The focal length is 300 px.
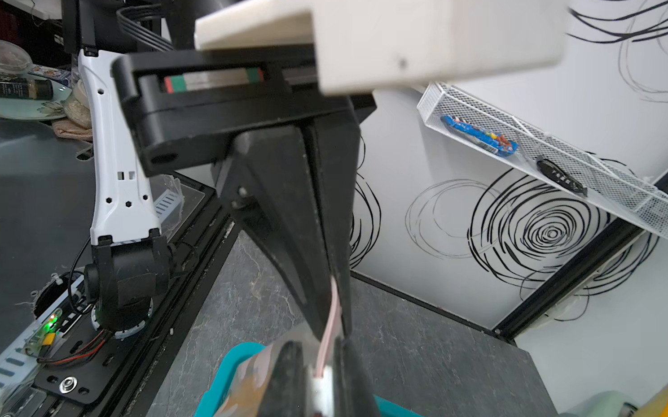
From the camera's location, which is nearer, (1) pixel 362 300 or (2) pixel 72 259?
(2) pixel 72 259

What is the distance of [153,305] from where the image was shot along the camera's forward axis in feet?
1.423

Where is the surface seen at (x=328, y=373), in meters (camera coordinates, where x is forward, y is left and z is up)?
(0.086, 0.002, -0.041)

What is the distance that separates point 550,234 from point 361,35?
0.768 metres

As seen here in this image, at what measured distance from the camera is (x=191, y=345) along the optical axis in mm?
428

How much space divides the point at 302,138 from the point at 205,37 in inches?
1.60

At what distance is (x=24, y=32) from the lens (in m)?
0.845

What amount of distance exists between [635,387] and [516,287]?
225 mm

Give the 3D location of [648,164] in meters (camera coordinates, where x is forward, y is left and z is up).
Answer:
(0.566, -0.557, 0.075)

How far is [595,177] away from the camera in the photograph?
1.668 feet

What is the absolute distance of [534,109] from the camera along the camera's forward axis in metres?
0.531

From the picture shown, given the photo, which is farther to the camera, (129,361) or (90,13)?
(129,361)

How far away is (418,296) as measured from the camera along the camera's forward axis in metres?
0.773

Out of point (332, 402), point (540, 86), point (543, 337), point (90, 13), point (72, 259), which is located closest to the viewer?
point (332, 402)

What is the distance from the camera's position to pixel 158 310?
438 mm

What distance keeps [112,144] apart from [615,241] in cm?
85.4

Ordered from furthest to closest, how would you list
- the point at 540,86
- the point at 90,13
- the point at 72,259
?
the point at 540,86
the point at 72,259
the point at 90,13

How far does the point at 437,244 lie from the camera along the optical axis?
2.284 feet

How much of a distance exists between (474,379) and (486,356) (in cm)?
7.9

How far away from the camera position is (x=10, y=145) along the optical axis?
51.2 centimetres

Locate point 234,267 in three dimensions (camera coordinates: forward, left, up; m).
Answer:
(0.553, 0.185, -0.099)

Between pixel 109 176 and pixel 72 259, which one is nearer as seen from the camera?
pixel 109 176

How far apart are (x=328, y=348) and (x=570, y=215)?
2.359 feet
